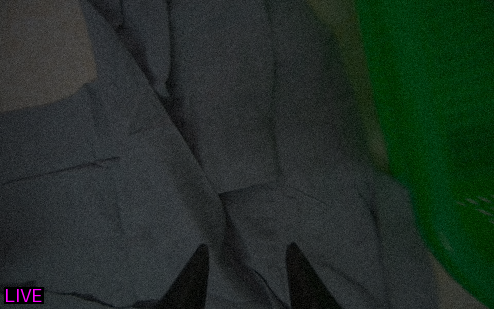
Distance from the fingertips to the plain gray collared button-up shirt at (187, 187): 98 mm.
